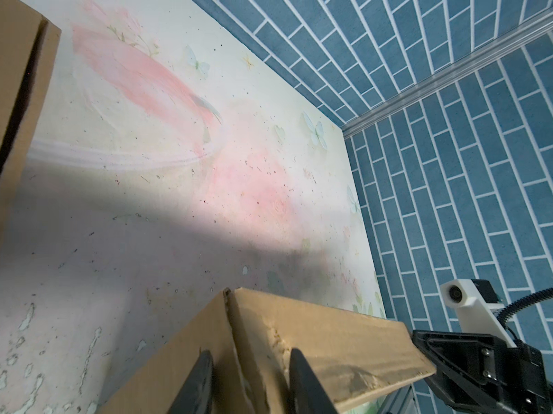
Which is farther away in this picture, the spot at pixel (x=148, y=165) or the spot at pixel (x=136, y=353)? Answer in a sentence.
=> The farther one is the spot at pixel (x=148, y=165).
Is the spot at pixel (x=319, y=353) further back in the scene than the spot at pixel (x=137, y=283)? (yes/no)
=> no
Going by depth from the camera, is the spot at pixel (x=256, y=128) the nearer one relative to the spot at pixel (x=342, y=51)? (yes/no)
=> yes
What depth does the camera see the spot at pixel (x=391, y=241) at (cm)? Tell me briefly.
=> Close to 77.9 centimeters.
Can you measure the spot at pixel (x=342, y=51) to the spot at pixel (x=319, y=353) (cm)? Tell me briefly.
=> ~63.7 centimeters
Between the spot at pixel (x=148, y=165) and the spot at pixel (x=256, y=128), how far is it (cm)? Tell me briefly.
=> ~23.0 centimeters
